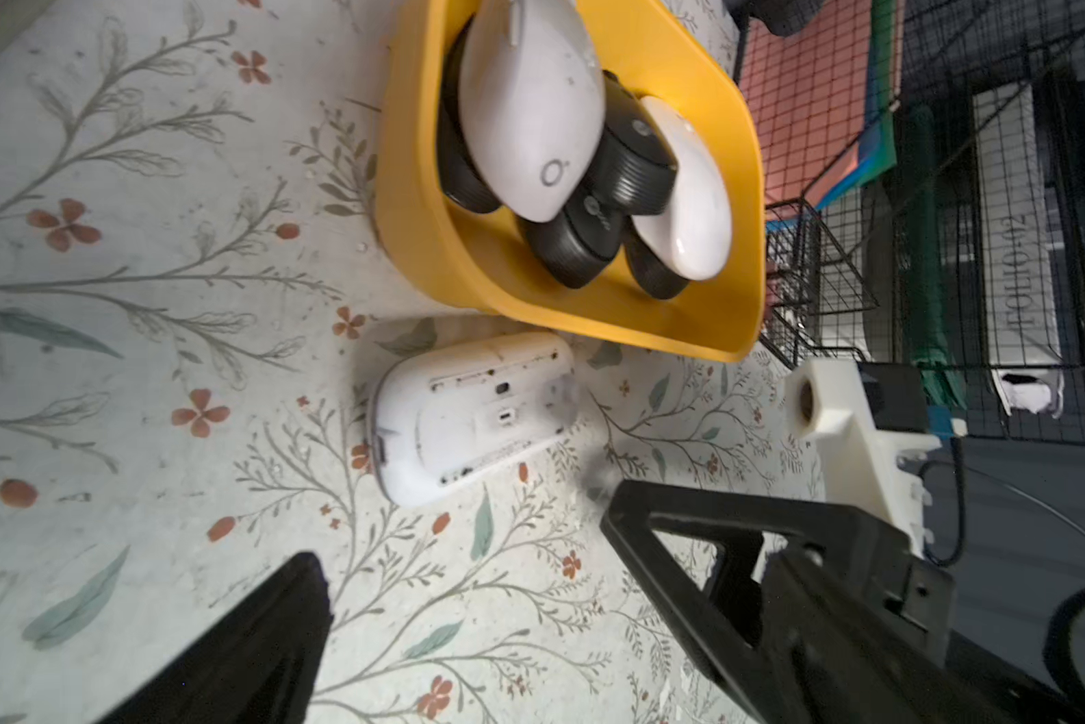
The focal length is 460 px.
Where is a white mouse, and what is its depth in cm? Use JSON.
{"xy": [530, 71], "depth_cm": 17.0}
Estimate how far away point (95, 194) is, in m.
0.136
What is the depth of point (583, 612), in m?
0.257
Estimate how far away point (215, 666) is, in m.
0.066
